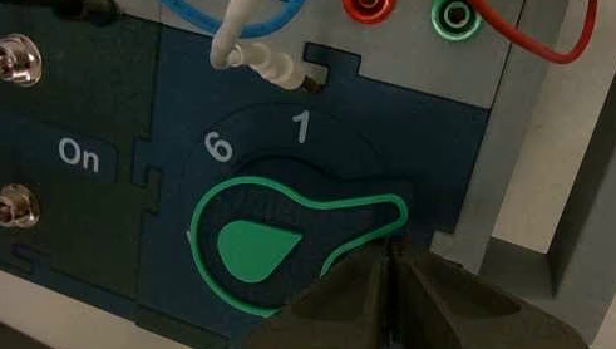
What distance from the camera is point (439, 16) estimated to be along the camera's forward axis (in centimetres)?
13.3

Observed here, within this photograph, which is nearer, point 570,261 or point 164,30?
point 570,261

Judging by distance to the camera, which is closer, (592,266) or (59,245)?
(592,266)

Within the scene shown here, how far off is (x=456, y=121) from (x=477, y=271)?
0.147ft

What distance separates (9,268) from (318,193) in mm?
141

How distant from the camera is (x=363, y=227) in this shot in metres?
0.139

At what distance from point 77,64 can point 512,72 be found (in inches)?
5.27

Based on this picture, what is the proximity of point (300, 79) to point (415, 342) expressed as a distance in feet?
0.221

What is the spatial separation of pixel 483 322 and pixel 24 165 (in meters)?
0.172

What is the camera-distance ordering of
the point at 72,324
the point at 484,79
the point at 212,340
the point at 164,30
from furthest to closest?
the point at 72,324 > the point at 212,340 > the point at 164,30 > the point at 484,79

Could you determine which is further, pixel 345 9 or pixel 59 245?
pixel 59 245

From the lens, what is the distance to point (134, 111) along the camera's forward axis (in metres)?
0.174

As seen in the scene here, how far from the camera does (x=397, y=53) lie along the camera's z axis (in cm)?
14.1

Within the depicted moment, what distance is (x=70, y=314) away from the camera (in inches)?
13.42

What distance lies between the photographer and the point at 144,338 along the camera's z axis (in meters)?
0.326

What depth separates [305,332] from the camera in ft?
0.282

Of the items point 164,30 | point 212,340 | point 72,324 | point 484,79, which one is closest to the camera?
point 484,79

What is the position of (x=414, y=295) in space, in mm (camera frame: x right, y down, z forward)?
(21, 24, 105)

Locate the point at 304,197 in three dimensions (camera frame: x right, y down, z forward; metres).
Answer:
(-0.001, 0.006, 0.139)

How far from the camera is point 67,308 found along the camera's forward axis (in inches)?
13.36

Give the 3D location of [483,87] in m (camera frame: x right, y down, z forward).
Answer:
(0.046, -0.023, 0.135)

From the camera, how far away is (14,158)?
198mm

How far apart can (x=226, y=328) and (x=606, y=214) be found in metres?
0.126
